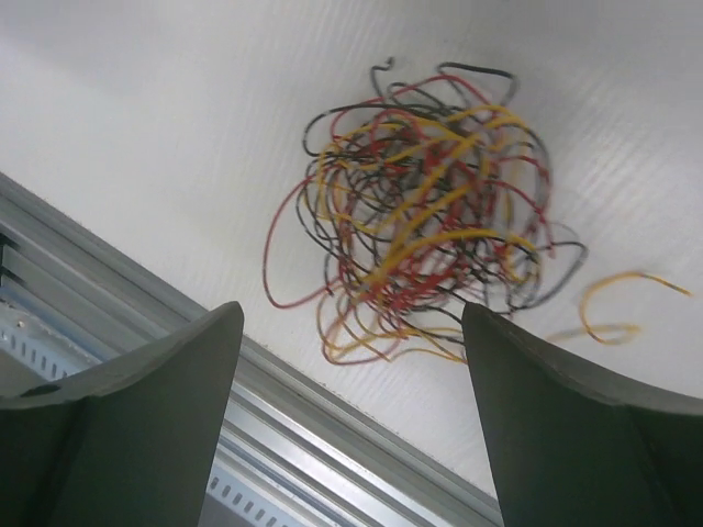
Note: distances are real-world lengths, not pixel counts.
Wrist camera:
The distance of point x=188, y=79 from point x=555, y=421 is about 23.1 cm.
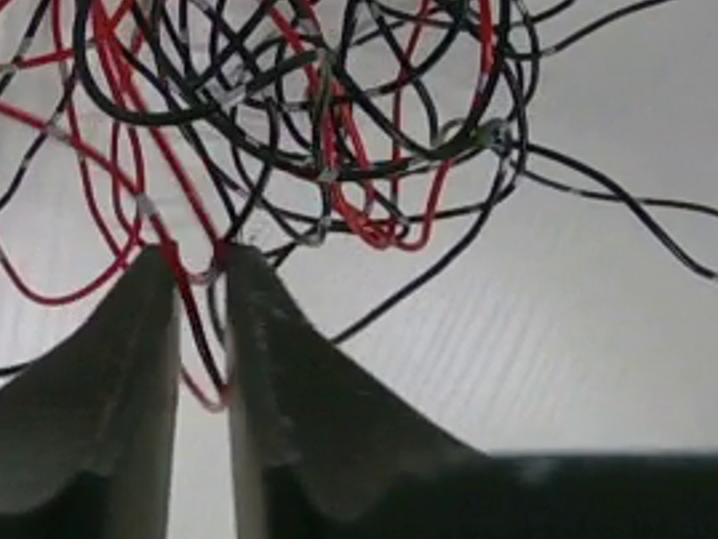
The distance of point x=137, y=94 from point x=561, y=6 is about 10.2 cm.
